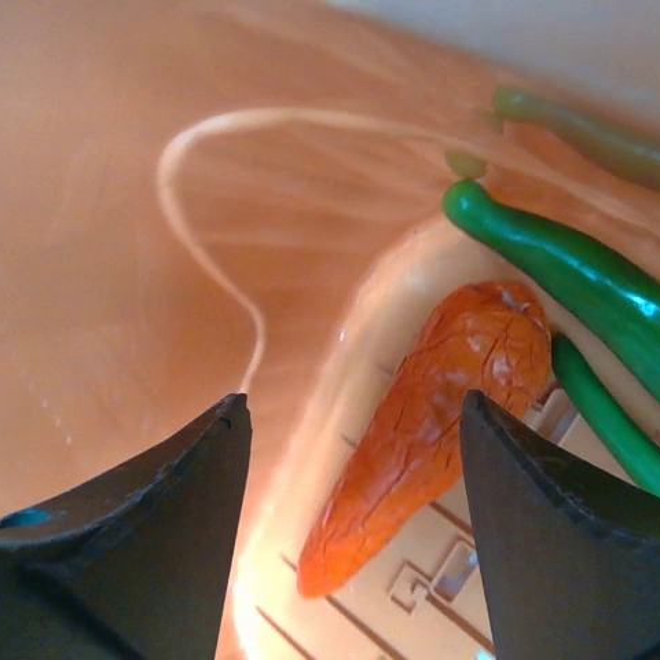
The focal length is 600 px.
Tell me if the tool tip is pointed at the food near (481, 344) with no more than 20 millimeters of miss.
no
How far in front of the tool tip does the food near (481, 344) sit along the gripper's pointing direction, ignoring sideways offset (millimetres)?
approx. 22 millimeters
